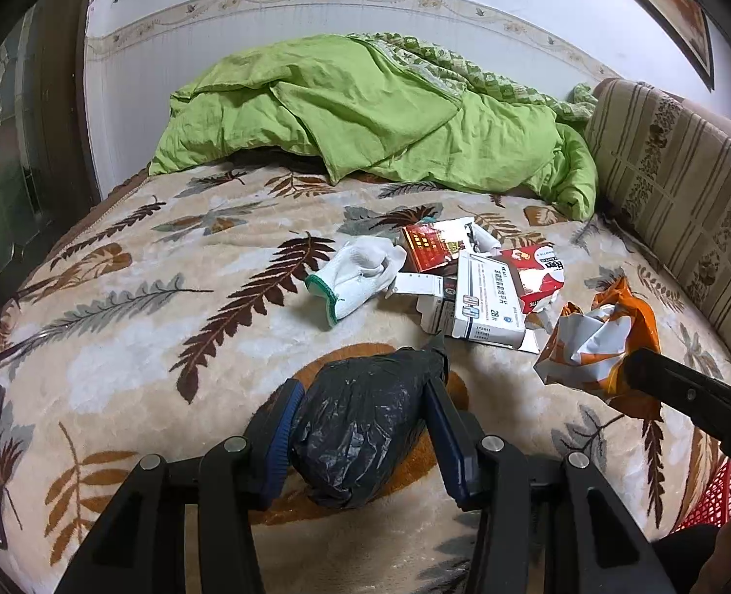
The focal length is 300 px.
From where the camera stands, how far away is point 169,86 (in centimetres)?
60.7

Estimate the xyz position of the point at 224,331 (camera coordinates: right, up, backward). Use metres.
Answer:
(-0.111, -0.026, -0.217)

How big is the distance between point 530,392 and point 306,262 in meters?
0.24

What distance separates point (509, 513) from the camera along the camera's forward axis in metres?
0.05

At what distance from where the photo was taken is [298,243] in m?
0.33

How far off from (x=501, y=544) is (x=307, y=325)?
210 millimetres

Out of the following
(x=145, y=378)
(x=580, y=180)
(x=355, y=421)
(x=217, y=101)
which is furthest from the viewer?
(x=580, y=180)

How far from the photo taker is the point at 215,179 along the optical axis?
491 mm

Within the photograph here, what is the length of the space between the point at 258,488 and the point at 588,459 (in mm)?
91

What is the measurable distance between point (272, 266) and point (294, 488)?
21.7 centimetres

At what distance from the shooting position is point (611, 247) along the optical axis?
1.500 ft

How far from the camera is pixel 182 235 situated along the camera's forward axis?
13.00 inches

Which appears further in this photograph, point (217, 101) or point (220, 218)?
point (217, 101)

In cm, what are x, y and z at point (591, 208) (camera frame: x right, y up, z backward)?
(52.1, 21.1, -52.6)

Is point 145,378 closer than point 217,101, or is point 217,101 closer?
point 145,378

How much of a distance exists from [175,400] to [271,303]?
0.387 ft

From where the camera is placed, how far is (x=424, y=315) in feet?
0.80

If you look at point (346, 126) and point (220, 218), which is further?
point (346, 126)

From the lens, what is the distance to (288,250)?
318 mm

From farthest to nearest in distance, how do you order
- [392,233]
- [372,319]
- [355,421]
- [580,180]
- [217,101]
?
[580,180]
[217,101]
[392,233]
[372,319]
[355,421]

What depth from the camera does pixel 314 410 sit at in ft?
0.32

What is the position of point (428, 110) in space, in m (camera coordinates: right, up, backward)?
(0.132, 0.390, -0.530)

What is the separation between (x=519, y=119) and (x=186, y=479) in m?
0.80
